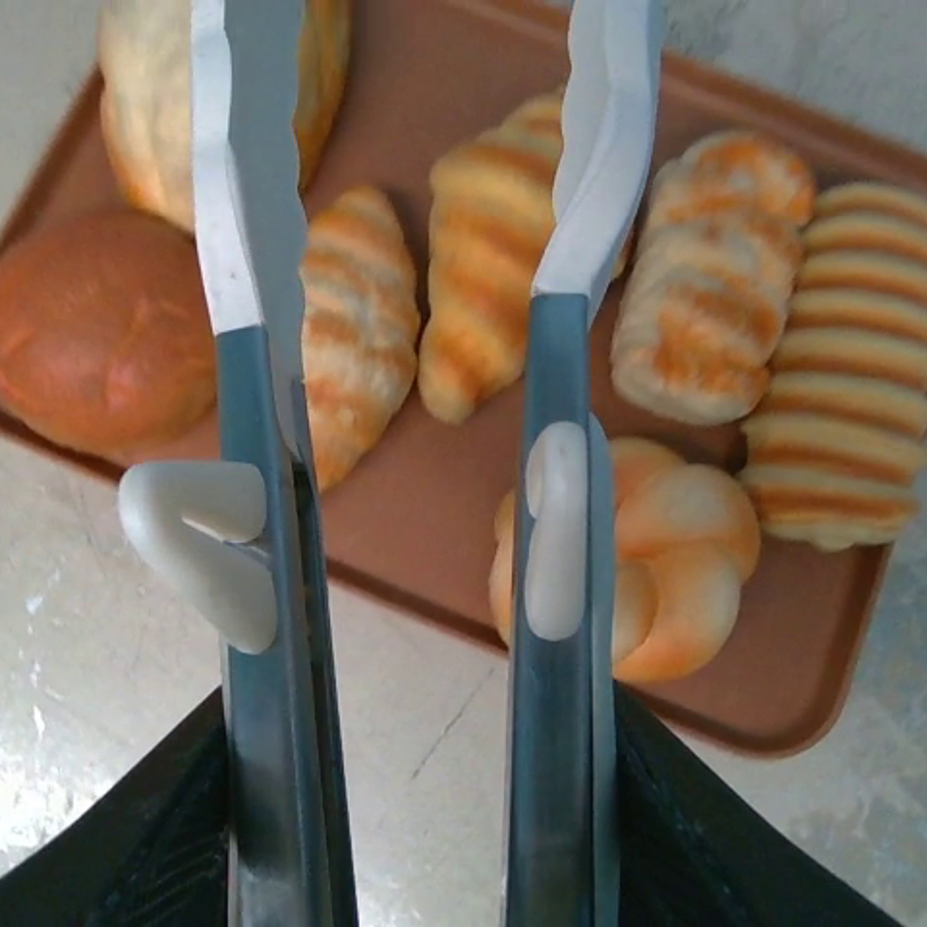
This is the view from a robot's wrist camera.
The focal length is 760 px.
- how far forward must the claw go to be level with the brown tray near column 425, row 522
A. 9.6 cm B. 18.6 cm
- B
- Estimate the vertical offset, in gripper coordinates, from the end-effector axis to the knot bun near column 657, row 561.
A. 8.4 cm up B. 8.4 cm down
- B
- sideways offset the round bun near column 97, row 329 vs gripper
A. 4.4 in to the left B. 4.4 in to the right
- A
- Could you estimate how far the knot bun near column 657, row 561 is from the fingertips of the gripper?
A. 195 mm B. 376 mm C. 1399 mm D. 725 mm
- A
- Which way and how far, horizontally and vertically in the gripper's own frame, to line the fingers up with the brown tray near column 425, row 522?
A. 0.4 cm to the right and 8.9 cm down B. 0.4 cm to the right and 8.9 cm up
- A
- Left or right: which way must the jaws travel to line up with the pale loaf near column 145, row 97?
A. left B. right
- A
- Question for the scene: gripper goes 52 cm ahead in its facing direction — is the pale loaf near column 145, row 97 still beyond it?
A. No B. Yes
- A
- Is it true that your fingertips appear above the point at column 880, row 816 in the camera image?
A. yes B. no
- A
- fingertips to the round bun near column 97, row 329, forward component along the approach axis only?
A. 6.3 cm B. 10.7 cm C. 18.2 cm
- C
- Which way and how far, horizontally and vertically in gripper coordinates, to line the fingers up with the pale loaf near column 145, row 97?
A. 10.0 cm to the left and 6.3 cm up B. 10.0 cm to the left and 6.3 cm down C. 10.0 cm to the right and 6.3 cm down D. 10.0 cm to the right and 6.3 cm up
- A
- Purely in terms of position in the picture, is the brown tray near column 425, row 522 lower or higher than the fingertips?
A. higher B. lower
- A
